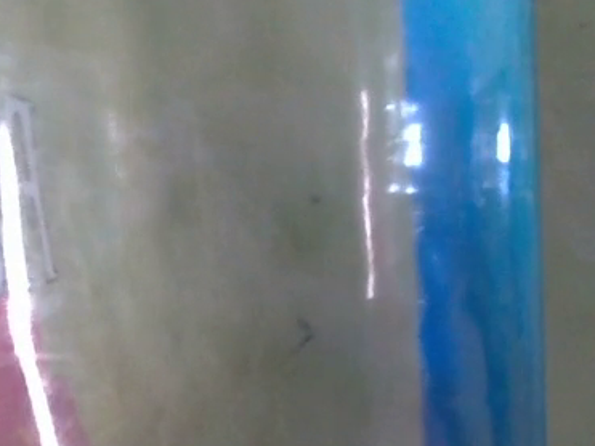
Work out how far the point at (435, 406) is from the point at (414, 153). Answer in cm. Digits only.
2.5
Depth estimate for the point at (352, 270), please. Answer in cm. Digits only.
6.4
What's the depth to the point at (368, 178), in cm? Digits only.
6.3
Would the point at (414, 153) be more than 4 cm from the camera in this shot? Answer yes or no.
Yes
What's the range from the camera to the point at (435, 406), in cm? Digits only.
6.3
